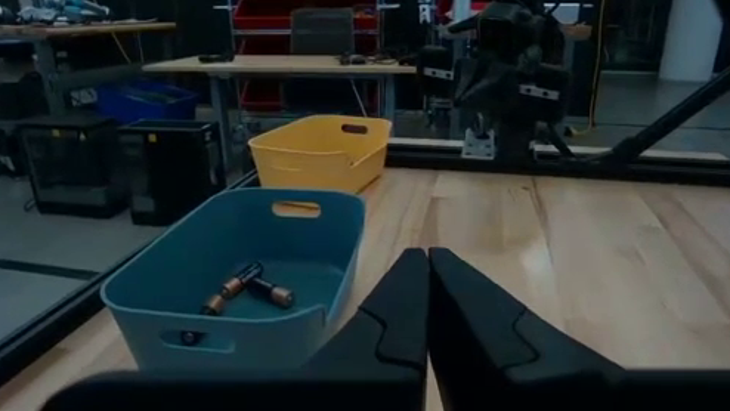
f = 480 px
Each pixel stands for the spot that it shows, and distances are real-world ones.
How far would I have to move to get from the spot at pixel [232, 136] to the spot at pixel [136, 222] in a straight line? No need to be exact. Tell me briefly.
Straight line: 1.2 metres.
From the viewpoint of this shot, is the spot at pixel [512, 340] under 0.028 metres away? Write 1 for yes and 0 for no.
0
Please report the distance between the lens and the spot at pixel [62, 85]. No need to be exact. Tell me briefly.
Roughly 3.1 metres from the viewpoint.
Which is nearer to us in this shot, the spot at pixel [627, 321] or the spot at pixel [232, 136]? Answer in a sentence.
The spot at pixel [627, 321] is the nearer one.
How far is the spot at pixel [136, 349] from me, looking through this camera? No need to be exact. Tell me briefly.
0.3 metres.
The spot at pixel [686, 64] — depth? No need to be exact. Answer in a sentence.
The camera is 4.5 metres from the spot at pixel [686, 64].
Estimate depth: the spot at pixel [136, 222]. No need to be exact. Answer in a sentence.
It's 2.6 metres away.
